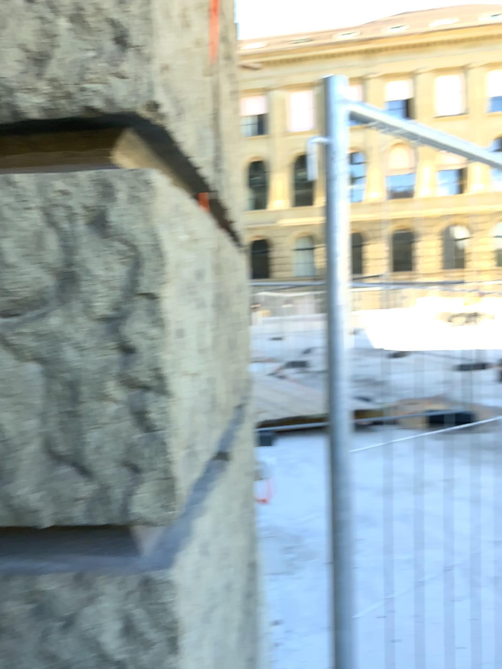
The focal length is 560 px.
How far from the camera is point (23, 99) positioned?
2.27 ft

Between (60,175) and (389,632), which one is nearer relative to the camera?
(60,175)

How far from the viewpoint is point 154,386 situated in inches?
27.6

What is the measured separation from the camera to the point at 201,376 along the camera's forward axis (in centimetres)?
95

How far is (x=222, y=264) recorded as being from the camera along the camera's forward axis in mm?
1341

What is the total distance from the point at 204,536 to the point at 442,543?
11.3 ft

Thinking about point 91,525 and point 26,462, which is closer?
point 26,462

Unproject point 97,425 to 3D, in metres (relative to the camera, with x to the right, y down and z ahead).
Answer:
(-0.19, 0.12, 0.71)

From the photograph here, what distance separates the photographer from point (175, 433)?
28.6 inches

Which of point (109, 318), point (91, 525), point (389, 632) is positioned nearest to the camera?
point (109, 318)

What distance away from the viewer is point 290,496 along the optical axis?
15.9 ft

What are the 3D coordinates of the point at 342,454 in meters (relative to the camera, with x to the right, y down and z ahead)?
(0.16, 0.21, 0.99)

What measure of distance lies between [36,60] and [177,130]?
23 cm

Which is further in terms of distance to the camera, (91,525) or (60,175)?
(91,525)

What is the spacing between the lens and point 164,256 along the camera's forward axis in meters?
0.72

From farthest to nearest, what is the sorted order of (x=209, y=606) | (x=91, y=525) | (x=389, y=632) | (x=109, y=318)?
(x=389, y=632)
(x=209, y=606)
(x=91, y=525)
(x=109, y=318)

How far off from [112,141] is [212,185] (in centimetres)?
48

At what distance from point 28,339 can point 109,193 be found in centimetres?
21

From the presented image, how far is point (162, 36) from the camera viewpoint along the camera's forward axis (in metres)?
0.76

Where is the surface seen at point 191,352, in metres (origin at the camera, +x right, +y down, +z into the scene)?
(-0.09, 0.03, 0.85)

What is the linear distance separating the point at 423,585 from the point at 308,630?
0.83 metres

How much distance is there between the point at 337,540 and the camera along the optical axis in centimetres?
103

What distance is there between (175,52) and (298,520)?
13.2ft
